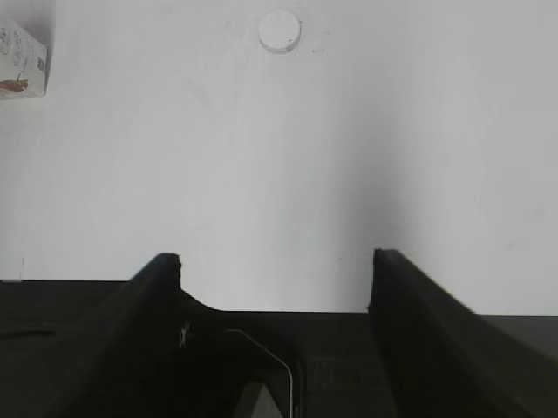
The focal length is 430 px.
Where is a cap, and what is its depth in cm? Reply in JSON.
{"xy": [280, 30], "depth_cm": 39.8}
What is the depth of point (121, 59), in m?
0.413
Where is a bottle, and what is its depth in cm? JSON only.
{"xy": [21, 62], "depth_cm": 37.5}
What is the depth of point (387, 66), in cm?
38.4
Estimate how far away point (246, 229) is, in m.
0.376
